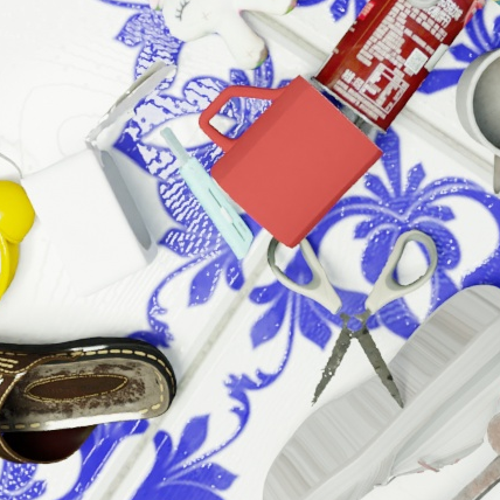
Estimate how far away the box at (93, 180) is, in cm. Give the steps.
Edges: (28, 197), (175, 68)
Actual size: about 14.1 cm
Size in pixels = sqrt((175 - 28)^2 + (197 - 68)^2) = 196 px
Focal length: about 1070 px
Distance from the camera = focal length * actual size / size in pixels = 1070 * 14.1 / 196 = 77.0 cm
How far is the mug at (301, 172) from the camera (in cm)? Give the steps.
Edges: (218, 95), (335, 205)
Actual size: about 11.7 cm
Size in pixels = sqrt((335 - 218)^2 + (205 - 95)^2) = 161 px
Distance from the camera = focal length * actual size / size in pixels = 1070 * 11.7 / 161 = 77.8 cm
